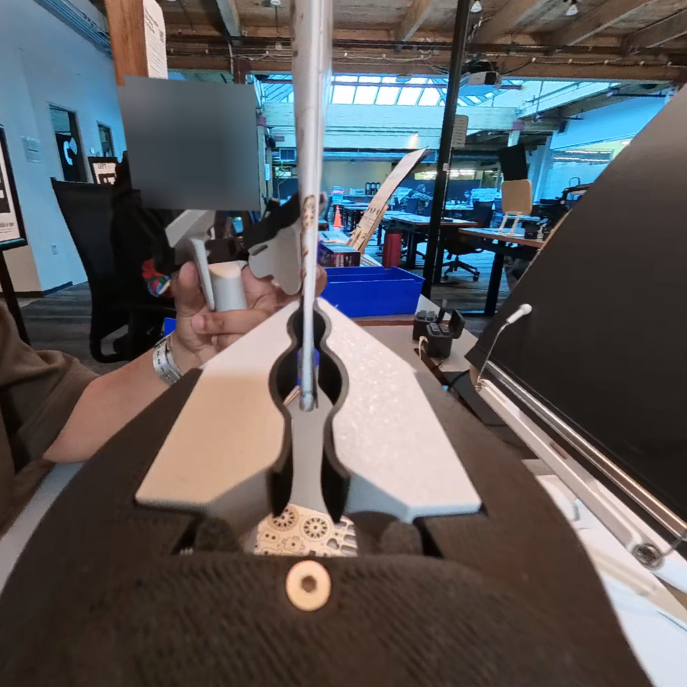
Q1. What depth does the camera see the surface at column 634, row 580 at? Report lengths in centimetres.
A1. 35.1 cm, roughly.

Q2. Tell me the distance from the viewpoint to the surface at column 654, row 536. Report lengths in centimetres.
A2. The surface at column 654, row 536 sits about 22.9 cm away.

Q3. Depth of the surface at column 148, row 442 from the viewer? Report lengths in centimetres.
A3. The surface at column 148, row 442 sits about 7.2 cm away.

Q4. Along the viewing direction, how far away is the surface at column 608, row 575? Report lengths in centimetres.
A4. The camera is 35.3 cm from the surface at column 608, row 575.

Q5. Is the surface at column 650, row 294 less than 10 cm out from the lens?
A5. Nope

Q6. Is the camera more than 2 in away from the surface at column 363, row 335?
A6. Yep

